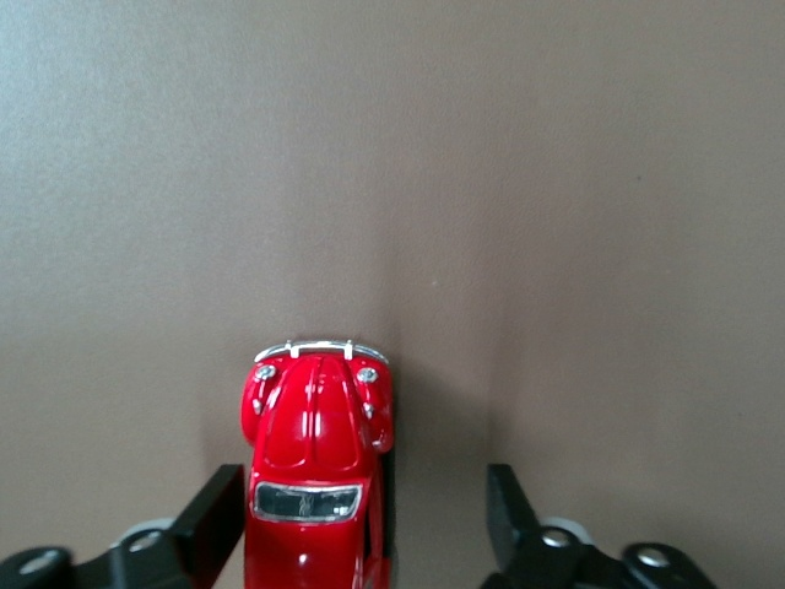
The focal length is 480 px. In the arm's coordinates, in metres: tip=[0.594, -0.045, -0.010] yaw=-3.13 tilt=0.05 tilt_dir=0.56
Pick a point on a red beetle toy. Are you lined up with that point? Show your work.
Red beetle toy: pixel (317, 485)
Going straight down, the gripper lands at: (366, 479)
Error right in the picture ≈ -0.009 m
Error up in the picture ≈ 0.015 m
Picture right, in the arm's axes = (cos(yaw), sin(yaw)) = (cos(-3.13), sin(-3.13)) = (-1.000, -0.012)
Picture up, in the arm's axes = (-sin(yaw), cos(yaw)) = (0.012, -1.000)
Move = error right × picture right + error up × picture up = -0.009 × (-1.000, -0.012) + 0.015 × (0.012, -1.000) = (0.009, -0.015) m
New position = tip + move = (0.594, -0.045) + (0.009, -0.015) = (0.603, -0.060) m
Distance to move = √(0.009² + (-0.015)²) = 0.017 m
Lined up (within 0.02 m)? 0.017 < 0.02, so yes
